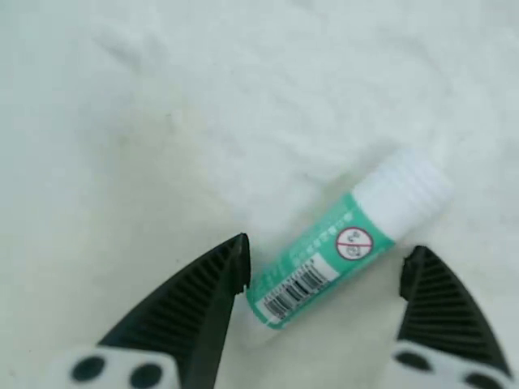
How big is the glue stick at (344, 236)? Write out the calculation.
True size: about 8.9 cm
Edge pixels: (247, 310), (435, 168)
Apparent size = sqrt((435 - 247)^2 + (310 - 168)^2) = 236 px
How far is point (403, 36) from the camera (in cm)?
11.7
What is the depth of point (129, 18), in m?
0.137
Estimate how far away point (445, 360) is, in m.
0.075
